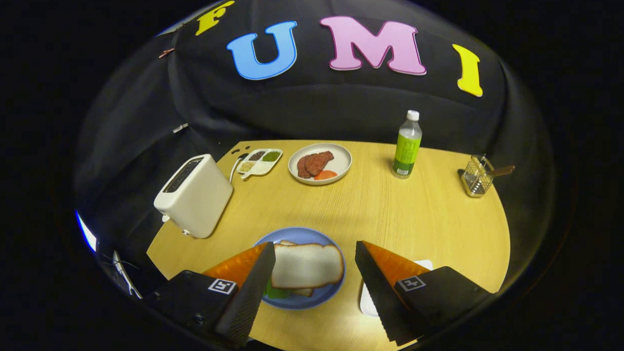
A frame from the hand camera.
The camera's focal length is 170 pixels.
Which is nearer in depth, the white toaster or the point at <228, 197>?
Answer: the white toaster
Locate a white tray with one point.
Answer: <367, 301>
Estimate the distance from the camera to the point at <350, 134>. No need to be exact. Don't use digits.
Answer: sixty-six centimetres
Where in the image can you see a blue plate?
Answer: <312, 234>
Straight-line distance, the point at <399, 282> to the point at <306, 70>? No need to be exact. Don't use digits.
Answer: sixty-eight centimetres
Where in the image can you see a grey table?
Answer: no grey table in this image
